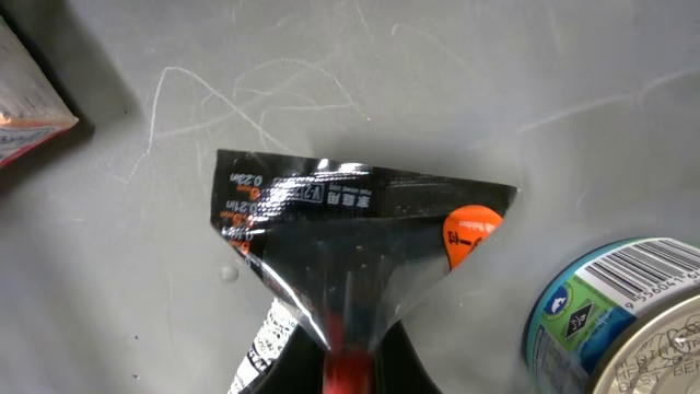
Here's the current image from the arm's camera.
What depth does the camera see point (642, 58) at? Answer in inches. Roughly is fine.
around 4 in
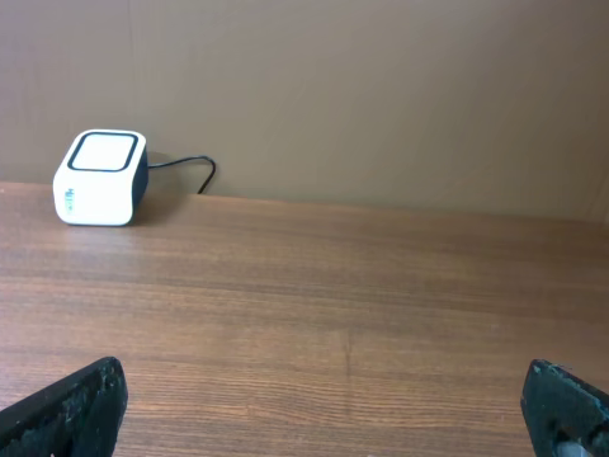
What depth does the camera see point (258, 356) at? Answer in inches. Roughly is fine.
around 14 in
